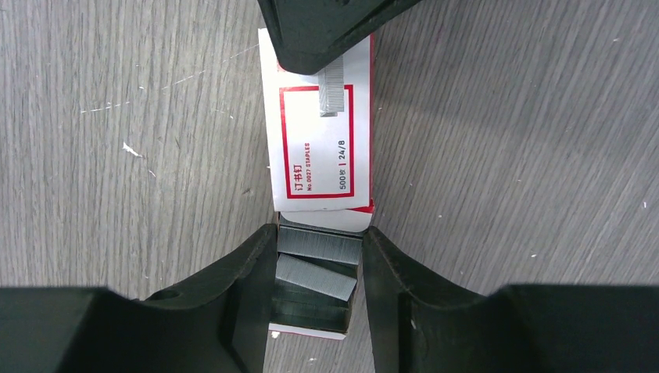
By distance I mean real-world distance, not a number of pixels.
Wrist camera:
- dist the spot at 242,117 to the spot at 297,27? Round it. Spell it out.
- Two inches
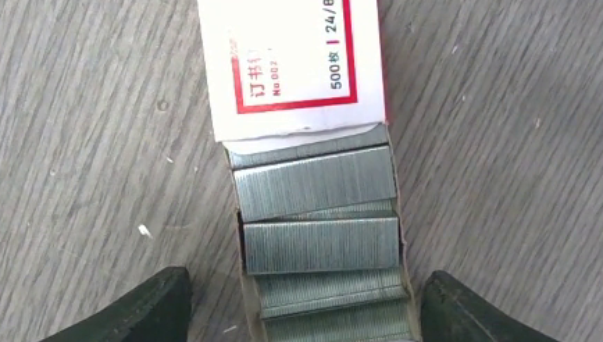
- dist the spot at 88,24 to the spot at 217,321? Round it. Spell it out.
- Three inches
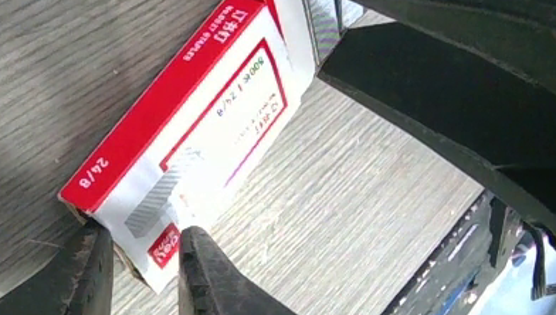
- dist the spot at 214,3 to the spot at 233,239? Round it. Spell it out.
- Three inches
